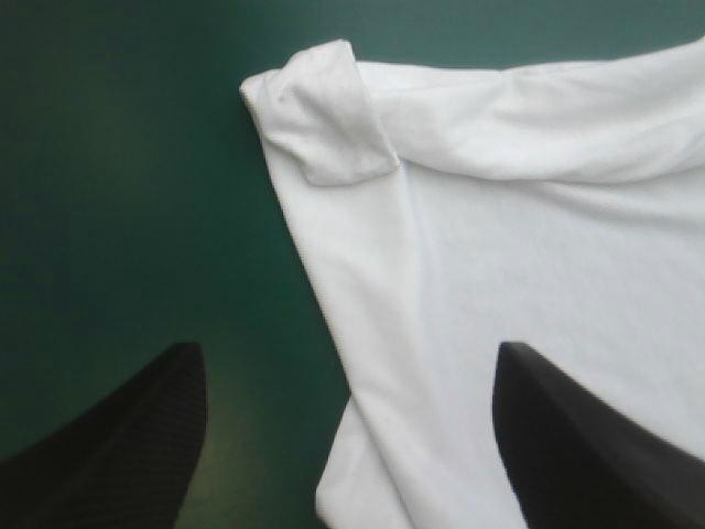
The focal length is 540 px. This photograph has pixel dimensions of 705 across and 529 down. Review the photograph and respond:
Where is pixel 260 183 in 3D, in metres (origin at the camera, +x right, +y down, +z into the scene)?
(-0.056, -0.035, 0.350)

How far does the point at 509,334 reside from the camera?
31.3 cm

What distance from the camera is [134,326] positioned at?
0.35m

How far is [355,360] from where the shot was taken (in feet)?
1.02

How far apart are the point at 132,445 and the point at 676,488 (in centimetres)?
7.5

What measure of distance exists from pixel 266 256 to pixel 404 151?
108 millimetres

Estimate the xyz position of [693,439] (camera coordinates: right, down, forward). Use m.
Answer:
(0.182, 0.106, 0.290)

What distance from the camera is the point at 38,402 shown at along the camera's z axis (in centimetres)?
34.8

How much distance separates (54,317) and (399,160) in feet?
0.79

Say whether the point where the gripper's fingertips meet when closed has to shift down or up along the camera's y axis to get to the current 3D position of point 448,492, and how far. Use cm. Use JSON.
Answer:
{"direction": "down", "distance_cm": 10.8}

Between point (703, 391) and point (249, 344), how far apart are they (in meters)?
0.25

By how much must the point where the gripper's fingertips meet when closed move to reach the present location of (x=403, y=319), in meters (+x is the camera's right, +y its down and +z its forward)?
(0.030, 0.015, 0.190)

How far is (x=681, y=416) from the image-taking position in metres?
0.29

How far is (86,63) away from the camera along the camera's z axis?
374mm

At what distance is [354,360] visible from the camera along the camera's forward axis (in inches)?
12.25

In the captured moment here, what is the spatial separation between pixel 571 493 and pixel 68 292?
13.59 inches

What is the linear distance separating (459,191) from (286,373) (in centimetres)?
15.2

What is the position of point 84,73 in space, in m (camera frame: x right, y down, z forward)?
(-0.179, -0.111, 0.373)

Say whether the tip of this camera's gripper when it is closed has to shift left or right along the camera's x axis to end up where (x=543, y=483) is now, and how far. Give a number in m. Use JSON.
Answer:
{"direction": "right", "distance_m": 0.032}

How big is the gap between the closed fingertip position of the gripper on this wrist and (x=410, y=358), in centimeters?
19.1

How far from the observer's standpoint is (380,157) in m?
0.33

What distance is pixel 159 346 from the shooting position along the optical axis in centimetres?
34.3
